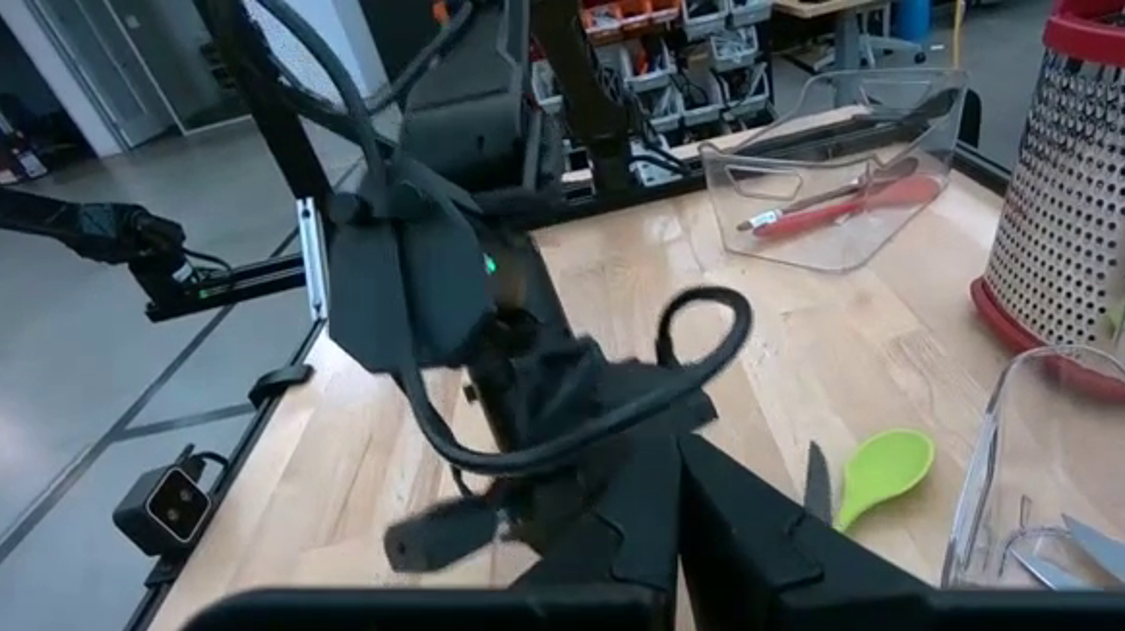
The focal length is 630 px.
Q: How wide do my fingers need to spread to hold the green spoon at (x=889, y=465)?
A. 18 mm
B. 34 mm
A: B
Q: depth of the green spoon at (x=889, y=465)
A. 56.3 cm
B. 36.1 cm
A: B
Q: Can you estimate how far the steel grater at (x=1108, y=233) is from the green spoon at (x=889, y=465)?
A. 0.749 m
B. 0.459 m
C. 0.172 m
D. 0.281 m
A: C
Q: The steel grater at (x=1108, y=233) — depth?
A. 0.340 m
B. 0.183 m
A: A
